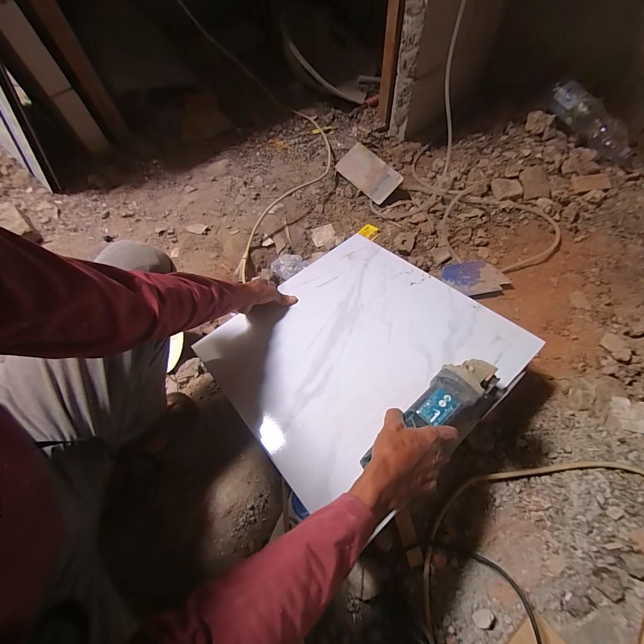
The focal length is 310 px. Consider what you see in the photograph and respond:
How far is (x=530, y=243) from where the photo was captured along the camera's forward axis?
2.914 ft

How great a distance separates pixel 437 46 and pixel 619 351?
989 mm

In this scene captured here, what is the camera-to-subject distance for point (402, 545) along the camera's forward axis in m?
0.523

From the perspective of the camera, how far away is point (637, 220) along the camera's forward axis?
0.903 metres

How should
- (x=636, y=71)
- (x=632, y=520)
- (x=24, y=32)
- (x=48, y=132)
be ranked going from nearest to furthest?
(x=632, y=520)
(x=24, y=32)
(x=636, y=71)
(x=48, y=132)

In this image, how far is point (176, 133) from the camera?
121.9 centimetres

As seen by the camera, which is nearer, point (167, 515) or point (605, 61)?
point (167, 515)

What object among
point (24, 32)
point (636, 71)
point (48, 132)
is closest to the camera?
point (24, 32)

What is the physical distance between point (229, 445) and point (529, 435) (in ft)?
1.940

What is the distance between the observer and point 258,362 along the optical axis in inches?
24.90

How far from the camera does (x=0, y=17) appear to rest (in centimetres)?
86.8

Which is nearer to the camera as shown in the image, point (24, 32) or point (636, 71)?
point (24, 32)

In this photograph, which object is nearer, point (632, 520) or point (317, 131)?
point (632, 520)

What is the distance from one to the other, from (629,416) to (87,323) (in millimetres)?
939

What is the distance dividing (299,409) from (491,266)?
652 millimetres

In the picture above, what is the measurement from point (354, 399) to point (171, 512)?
40.8cm

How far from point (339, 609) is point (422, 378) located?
0.397m

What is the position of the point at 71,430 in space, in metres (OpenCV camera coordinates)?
(-0.337, 0.147, 0.413)

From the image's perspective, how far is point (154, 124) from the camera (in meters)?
1.230

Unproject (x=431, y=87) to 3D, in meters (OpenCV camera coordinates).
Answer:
(0.365, -0.780, 1.074)

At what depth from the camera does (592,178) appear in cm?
98.1

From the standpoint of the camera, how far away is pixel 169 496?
0.584 m

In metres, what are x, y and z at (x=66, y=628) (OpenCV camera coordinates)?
(-0.260, 0.312, 0.304)
